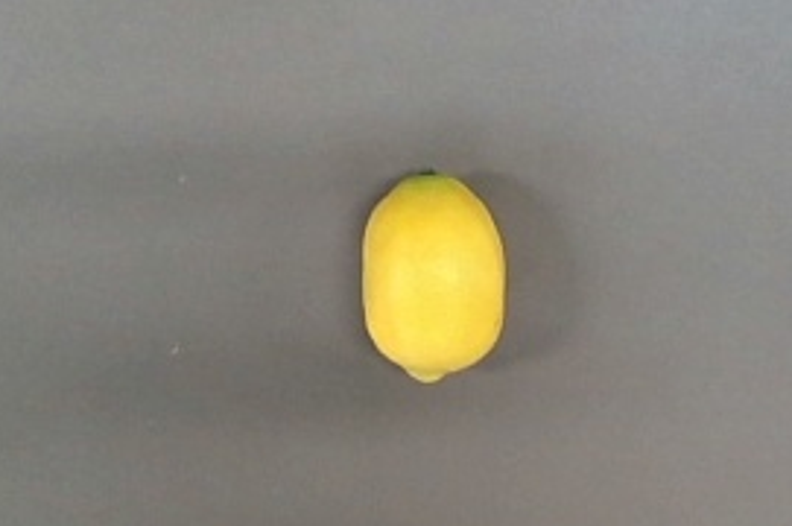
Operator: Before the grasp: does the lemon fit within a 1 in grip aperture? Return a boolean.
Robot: false
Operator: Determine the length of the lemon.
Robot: roughly 3.6 in
